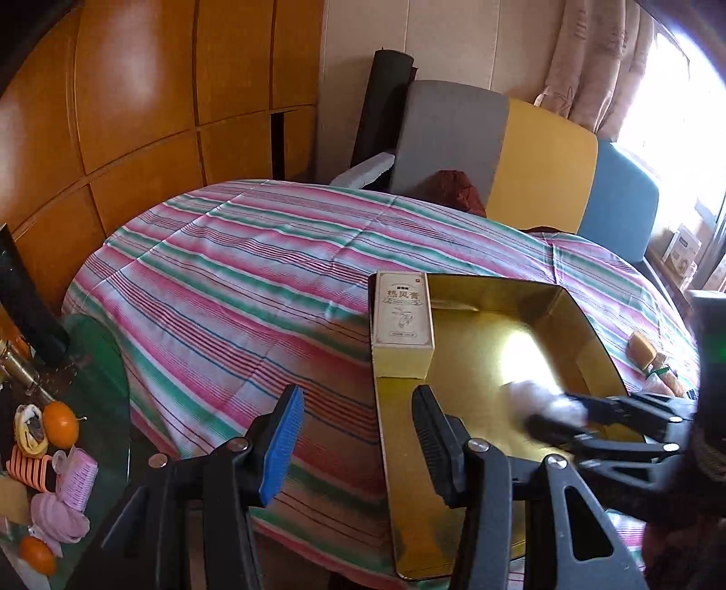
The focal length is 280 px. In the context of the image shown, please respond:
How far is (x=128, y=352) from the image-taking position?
0.786ft

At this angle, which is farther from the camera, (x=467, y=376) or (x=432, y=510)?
(x=467, y=376)

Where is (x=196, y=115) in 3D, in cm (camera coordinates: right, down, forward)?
(-47.8, -60.0, 56.6)

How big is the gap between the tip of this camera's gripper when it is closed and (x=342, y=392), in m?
0.123

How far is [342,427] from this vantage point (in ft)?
0.731

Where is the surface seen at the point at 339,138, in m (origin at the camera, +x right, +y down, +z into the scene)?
(-0.087, -0.905, 1.204)

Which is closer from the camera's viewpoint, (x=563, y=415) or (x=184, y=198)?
(x=563, y=415)

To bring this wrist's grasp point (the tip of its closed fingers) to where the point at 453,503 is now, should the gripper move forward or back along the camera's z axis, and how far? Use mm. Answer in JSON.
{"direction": "back", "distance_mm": 70}

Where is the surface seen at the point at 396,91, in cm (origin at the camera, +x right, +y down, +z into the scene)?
(15.9, -89.3, 83.1)

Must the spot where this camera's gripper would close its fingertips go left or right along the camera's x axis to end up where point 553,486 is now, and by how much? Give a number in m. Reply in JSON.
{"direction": "right", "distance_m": 0.053}

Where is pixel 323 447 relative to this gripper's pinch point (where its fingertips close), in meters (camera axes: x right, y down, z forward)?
(-0.027, 0.072, 0.077)

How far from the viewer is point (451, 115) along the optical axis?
0.774 m

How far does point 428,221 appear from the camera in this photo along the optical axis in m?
0.490

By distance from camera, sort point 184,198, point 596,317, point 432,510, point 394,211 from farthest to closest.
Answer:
point 184,198
point 394,211
point 596,317
point 432,510

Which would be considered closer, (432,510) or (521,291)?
(432,510)

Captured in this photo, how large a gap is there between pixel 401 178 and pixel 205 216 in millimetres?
752

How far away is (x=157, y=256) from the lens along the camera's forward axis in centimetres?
38.2

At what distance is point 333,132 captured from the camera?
119.5 centimetres

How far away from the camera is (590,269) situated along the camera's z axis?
16.64 inches

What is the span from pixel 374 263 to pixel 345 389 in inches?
7.96

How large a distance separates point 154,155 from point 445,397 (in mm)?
855

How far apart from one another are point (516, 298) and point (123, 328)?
1.656ft

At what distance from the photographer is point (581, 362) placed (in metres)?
0.263

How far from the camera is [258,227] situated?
0.454 meters

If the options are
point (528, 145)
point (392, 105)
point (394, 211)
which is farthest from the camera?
point (392, 105)

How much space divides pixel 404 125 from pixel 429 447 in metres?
1.093

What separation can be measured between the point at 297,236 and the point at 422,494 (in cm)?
39.5
